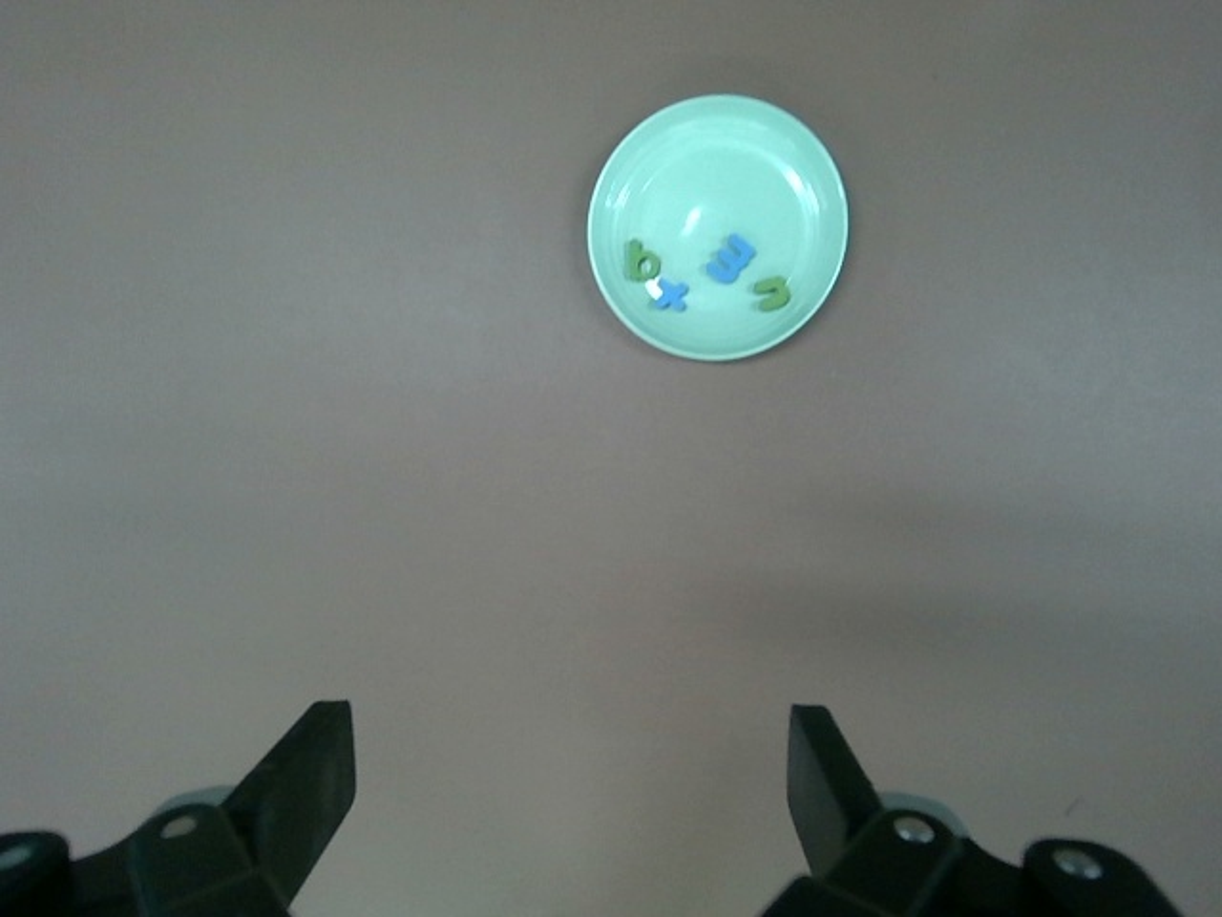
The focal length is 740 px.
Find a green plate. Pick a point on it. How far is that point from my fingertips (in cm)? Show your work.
Where the fingertips would meet: at (570, 746), depth ≈ 16.4 cm
Green plate: at (716, 144), depth ≈ 58.3 cm
Ahead = object depth - fingertip depth = 58.3 - 16.4 = 41.9 cm
Right of the fingertips ≈ 8.9 cm
Down from the fingertips ≈ -31.7 cm
Distance = √(ahead² + right² + down²) = √(41.9² + 8.9² + (-31.7)²) = 53.3 cm
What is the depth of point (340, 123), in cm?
61.1
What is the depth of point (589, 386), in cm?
61.5
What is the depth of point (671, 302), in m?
0.595
